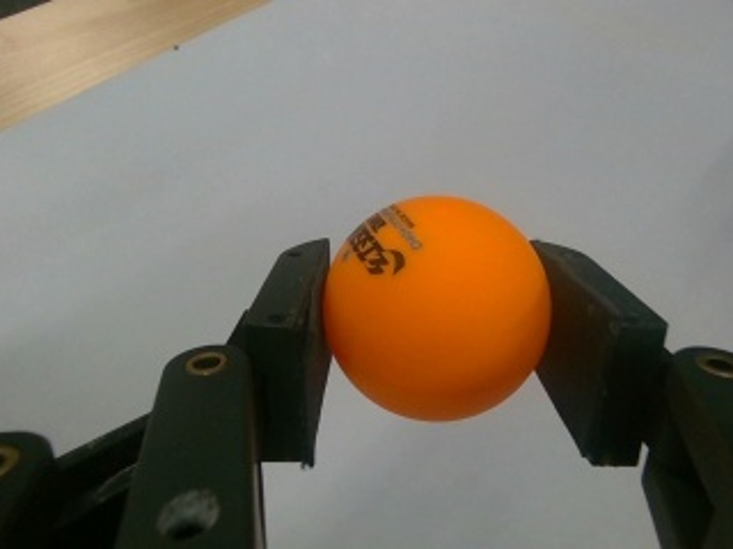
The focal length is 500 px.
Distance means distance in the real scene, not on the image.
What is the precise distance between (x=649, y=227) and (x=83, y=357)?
30.0cm

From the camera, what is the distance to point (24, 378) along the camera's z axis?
206mm

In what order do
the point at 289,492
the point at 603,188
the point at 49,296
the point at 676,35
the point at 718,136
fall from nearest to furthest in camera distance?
1. the point at 289,492
2. the point at 49,296
3. the point at 603,188
4. the point at 718,136
5. the point at 676,35

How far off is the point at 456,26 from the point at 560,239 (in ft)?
0.570

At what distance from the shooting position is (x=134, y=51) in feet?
1.069

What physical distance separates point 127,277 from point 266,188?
0.081m

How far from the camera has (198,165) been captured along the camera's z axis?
0.263 m

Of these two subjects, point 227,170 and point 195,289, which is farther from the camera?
point 227,170

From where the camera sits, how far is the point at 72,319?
220 mm

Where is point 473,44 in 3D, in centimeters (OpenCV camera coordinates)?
(7.2, -15.6, 33.5)

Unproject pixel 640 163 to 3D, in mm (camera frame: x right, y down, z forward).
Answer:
(172, -70, 306)

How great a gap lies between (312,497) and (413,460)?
44mm

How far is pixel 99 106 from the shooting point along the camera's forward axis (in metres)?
0.273

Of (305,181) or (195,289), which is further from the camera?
(305,181)

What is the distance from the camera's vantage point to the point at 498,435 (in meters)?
0.217

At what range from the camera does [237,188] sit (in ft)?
0.850

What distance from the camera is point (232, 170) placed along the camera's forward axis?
26.4 centimetres
